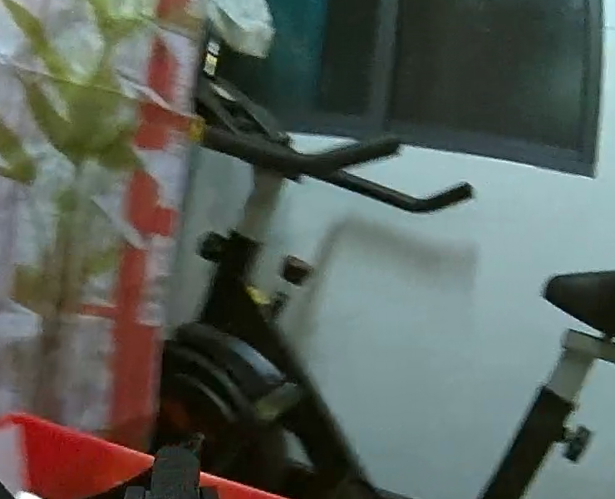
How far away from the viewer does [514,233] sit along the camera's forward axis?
115.1 centimetres

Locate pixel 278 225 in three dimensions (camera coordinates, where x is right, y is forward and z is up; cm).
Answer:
(-6.3, 138.4, 5.3)

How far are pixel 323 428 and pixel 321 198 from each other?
53.6 cm

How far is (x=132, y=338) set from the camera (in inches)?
37.72

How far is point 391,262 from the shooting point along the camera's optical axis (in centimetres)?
125.6

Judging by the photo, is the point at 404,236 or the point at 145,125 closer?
the point at 145,125

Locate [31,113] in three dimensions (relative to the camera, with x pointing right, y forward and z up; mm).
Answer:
(-349, 745, 190)

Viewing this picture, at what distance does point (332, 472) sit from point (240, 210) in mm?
490

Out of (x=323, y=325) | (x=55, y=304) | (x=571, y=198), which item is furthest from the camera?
(x=323, y=325)

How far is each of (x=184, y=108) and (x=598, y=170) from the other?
29.83 inches

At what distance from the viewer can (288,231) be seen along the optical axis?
1.380 meters

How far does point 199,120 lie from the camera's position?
1028mm

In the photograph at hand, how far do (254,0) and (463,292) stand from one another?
2.952ft

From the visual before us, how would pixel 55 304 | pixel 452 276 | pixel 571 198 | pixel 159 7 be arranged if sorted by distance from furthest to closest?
pixel 452 276, pixel 571 198, pixel 159 7, pixel 55 304

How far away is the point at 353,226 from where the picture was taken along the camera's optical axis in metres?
1.306

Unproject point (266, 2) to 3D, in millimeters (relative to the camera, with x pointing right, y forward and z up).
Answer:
(-87, 1660, 703)

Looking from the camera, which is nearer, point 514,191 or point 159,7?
point 159,7

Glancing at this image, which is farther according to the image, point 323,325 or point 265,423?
point 323,325

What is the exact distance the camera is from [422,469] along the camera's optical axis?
1170 millimetres

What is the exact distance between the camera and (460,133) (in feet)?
4.421

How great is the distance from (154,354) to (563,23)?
111.6cm

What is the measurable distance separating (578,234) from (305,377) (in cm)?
57.9

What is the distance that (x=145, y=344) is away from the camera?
0.985 m
